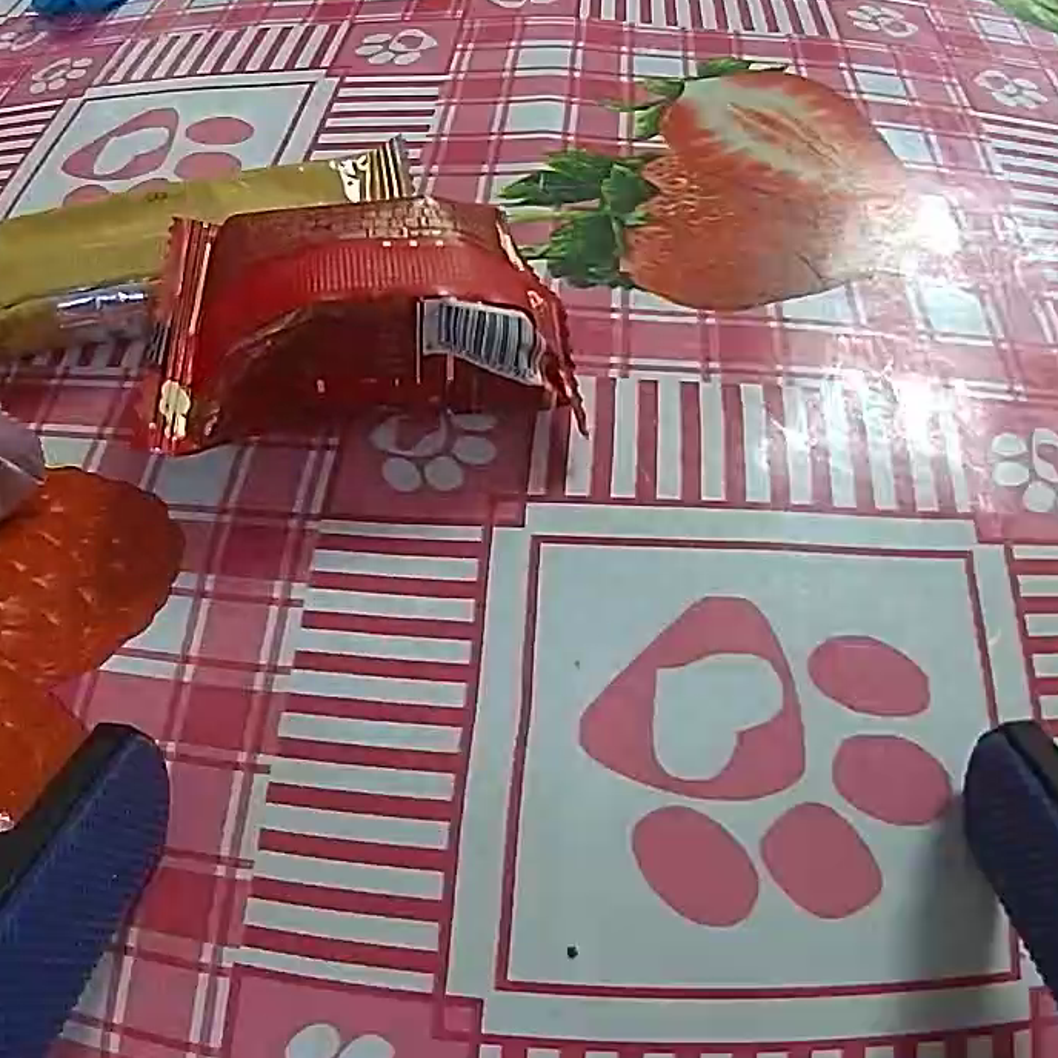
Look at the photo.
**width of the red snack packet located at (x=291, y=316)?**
3.0 centimeters

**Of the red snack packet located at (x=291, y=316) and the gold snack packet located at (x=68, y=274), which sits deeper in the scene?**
The gold snack packet

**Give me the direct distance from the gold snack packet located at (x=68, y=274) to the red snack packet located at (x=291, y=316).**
5.7 centimeters

